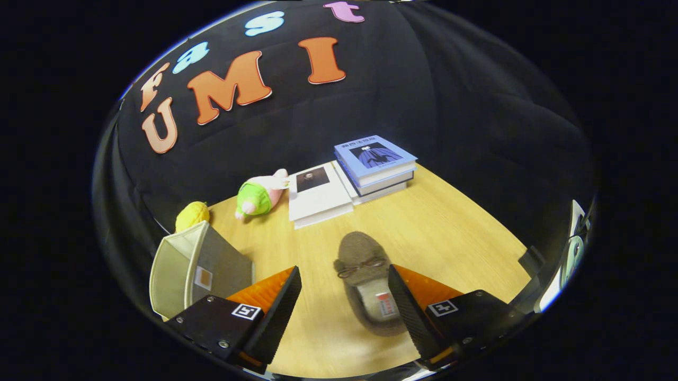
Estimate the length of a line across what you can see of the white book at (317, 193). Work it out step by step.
Actual size ≈ 16.2 cm
Edge pixels: (289, 203), (343, 185)
Size in the image = √((343 − 289)² + (203 − 185)²) = 57 px
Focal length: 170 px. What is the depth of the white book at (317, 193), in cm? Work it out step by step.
Distance from the camera = focal length × actual size / size in the image = 170 × 16.2 / 57 = 48.3 cm
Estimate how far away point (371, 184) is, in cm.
40.2
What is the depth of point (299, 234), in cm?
40.8
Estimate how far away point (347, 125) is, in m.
0.712
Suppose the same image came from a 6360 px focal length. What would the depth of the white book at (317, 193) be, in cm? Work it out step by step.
Distance from the camera = focal length × actual size / size in the image = 6360 × 16.2 / 57 = 1807.6 cm
